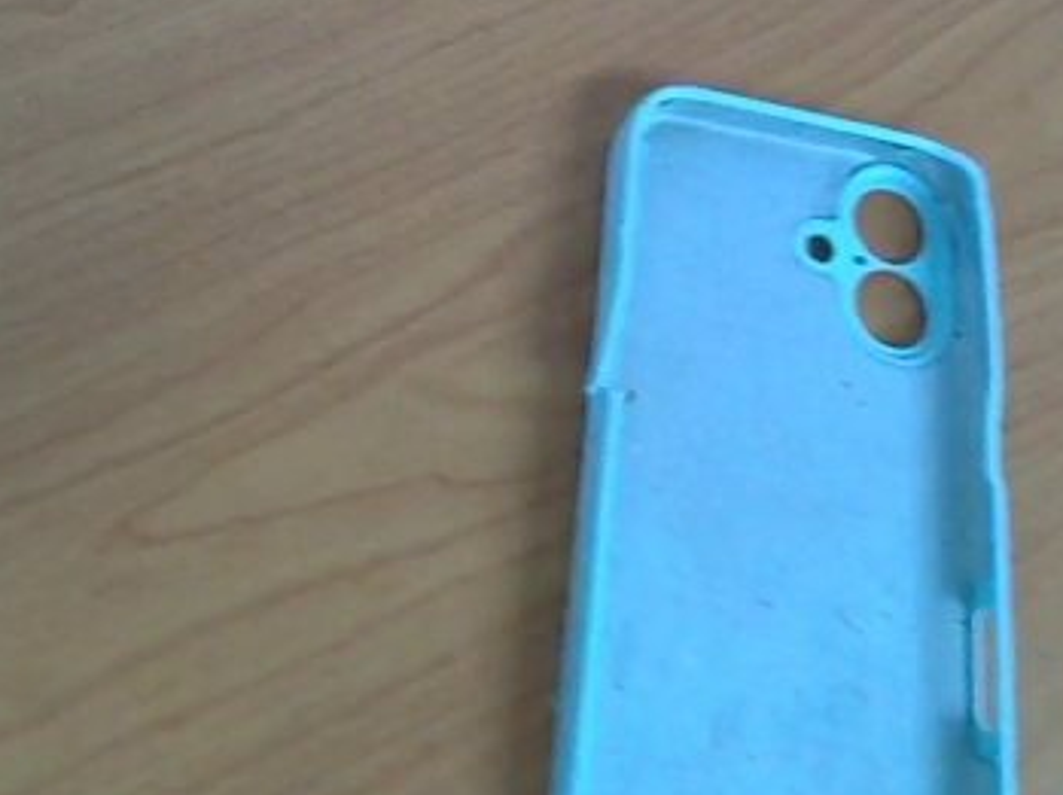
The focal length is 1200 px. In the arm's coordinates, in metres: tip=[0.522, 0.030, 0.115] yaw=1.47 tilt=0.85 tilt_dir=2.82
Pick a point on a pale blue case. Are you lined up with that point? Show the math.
Pale blue case: at (784, 775)
Spot straight below the gripper: (356, 684)
Offset right in the picture: about 0.070 m
Offset up in the picture: about -0.014 m
Picture right, in the arm's axes = (cos(yaw), sin(yaw)) = (cos(1.47), sin(1.47)) = (0.101, 0.995)
Picture up, in the arm's axes = (-sin(yaw), cos(yaw)) = (-0.995, 0.101)
Move = offset right * picture right + offset up * picture up = 0.070 * (0.101, 0.995) + (-0.014) * (-0.995, 0.101) = (0.021, 0.068) m
Target = tip + move = (0.522, 0.030) + (0.021, 0.068) = (0.543, 0.098) m
Distance to move = sqrt(0.021^2 + 0.068^2) = 0.071 m
Lined up (within 0.02 m)? 0.071 >= 0.02, so no
